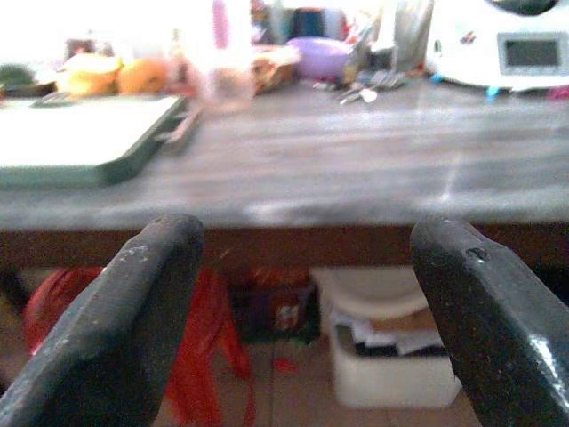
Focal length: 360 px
Query: How far is the surface at (235, 36) from the surface at (288, 178)? Answer in millimetres. Tell me briefly.
Result: The distance from the surface at (235, 36) to the surface at (288, 178) is 308 mm.
Query: Locate a white bin and estimate the distance from the camera (millimetres).
Result: (391, 348), 753 mm
Query: Estimate the camera's range to the surface at (261, 302). Answer in millimetres. Tell me briefly.
Result: The distance between the lens and the surface at (261, 302) is 976 mm.
